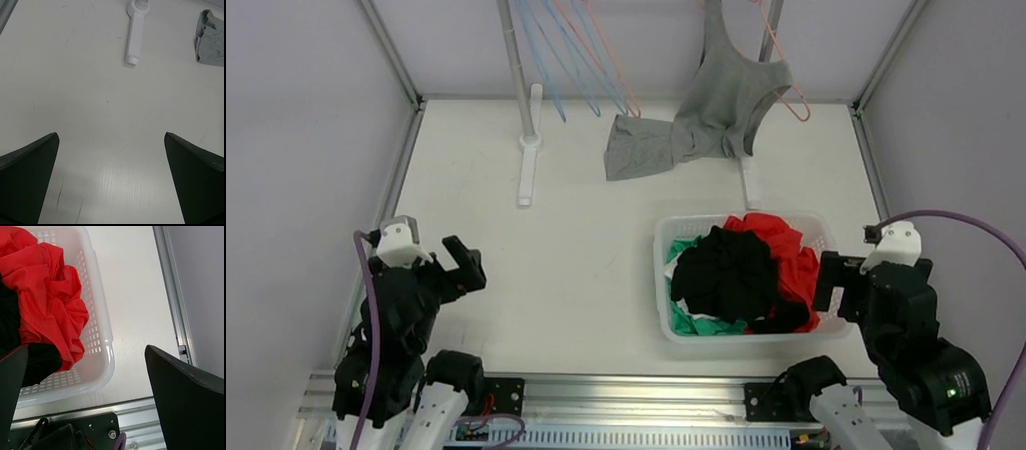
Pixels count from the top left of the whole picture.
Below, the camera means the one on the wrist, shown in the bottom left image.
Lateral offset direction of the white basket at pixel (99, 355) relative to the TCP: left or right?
right
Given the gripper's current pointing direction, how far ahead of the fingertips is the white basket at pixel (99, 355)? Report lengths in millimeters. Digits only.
76
